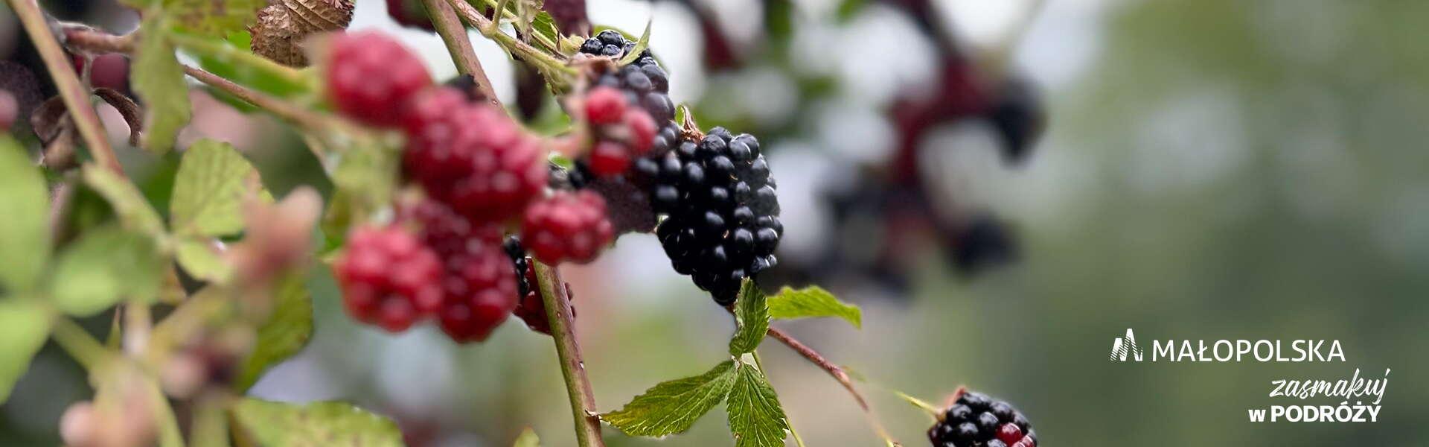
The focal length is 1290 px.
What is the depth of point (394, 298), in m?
0.181
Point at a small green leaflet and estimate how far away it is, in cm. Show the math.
Pixel: (161, 85)
Edge pixels: (152, 9), (166, 150)
Span in pixels = sqrt((166 - 152)^2 + (150 - 9)^2) = 142 px
Real span ≈ 2.2 cm
Distance from the camera = focal length * real span / span in pixels = 1290 * 2.2 / 142 = 20.0 cm
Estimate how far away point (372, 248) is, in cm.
17.5
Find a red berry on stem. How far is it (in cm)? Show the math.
Pixel: (389, 277)
Edge pixels: (347, 246), (433, 311)
Span in pixels = sqrt((433 - 347)^2 + (311 - 246)^2) = 108 px
Real span ≈ 1.5 cm
Distance from the camera = focal length * real span / span in pixels = 1290 * 1.5 / 108 = 17.9 cm
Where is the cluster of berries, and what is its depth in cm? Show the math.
Pixel: (456, 200)
Edge pixels: (368, 33), (504, 319)
Span in pixels = sqrt((504 - 368)^2 + (319 - 33)^2) = 317 px
Real span ≈ 4.6 cm
Distance from the camera = focal length * real span / span in pixels = 1290 * 4.6 / 317 = 18.7 cm
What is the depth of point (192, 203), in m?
0.202
